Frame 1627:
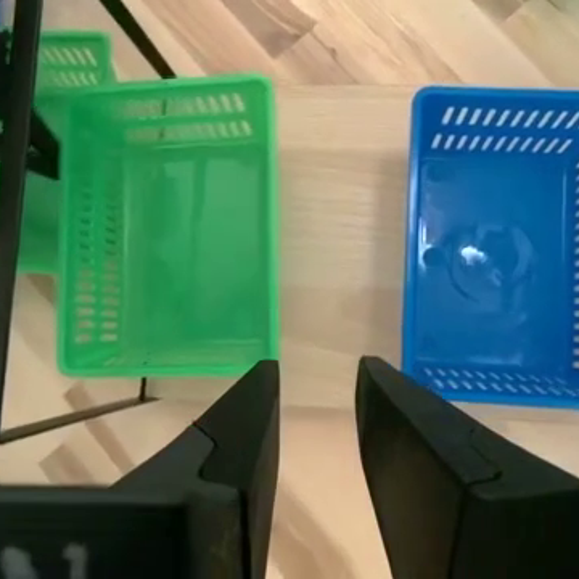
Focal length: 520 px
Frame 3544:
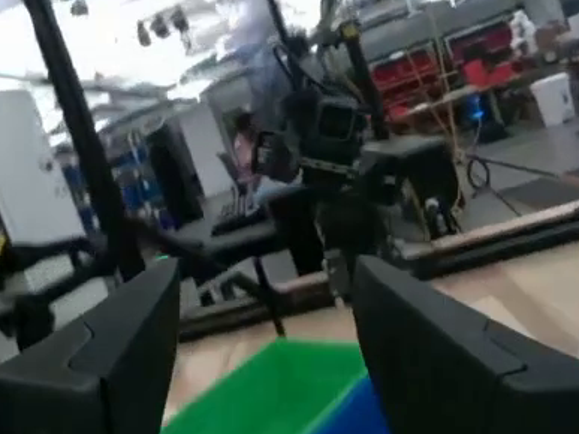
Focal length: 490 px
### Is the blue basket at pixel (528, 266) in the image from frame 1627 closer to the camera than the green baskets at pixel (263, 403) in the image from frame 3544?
yes

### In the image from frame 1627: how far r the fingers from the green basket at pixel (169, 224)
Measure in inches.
9.3

